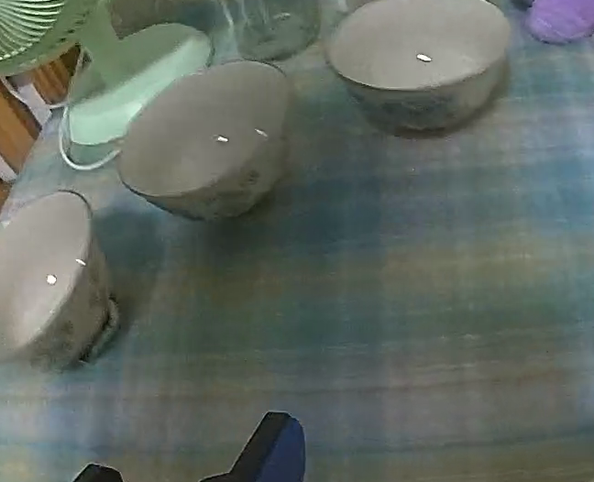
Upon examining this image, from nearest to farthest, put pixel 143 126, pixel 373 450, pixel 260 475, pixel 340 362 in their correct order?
pixel 260 475, pixel 373 450, pixel 340 362, pixel 143 126

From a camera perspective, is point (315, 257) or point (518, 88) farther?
point (518, 88)

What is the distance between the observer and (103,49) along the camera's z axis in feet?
1.679

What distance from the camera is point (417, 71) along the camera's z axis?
1.296 feet

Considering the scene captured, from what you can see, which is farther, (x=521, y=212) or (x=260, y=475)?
(x=521, y=212)

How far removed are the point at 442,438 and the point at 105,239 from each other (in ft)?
0.981

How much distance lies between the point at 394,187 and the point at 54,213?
9.27 inches

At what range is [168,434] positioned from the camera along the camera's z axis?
0.316 metres

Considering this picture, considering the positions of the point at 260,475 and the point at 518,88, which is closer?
the point at 260,475

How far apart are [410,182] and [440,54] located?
104mm

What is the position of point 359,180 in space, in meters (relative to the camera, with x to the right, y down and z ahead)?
(0.042, -0.041, 0.383)

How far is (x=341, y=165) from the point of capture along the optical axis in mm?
397

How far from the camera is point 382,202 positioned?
14.36 inches

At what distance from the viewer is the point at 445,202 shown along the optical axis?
350 mm

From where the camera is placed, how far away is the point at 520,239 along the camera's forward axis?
12.45 inches

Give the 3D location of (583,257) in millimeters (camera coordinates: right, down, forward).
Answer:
(163, 9, 295)

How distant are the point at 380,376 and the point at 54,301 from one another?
0.238 meters

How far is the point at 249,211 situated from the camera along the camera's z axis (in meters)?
0.398

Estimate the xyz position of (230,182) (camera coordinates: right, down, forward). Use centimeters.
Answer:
(-4.0, -3.4, 33.0)

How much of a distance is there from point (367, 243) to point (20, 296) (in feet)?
0.817

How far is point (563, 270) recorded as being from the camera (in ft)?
0.967

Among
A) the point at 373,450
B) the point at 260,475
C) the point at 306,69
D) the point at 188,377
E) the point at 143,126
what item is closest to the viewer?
the point at 260,475

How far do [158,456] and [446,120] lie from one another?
276 mm
